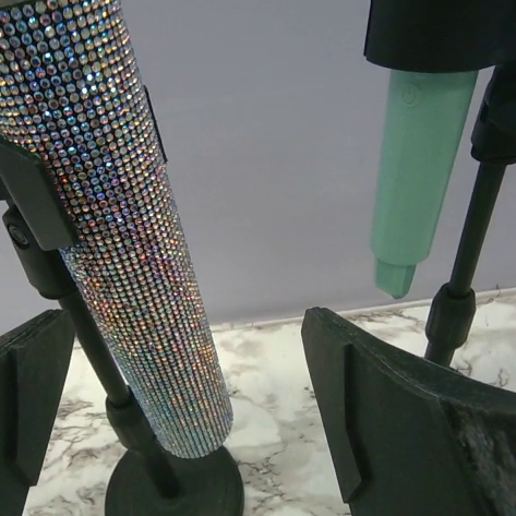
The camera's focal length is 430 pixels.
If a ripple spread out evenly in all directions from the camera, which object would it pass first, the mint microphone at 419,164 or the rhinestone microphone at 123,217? the rhinestone microphone
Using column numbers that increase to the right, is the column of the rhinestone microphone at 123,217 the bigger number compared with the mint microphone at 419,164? no
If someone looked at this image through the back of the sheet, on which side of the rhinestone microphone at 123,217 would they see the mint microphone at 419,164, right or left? left
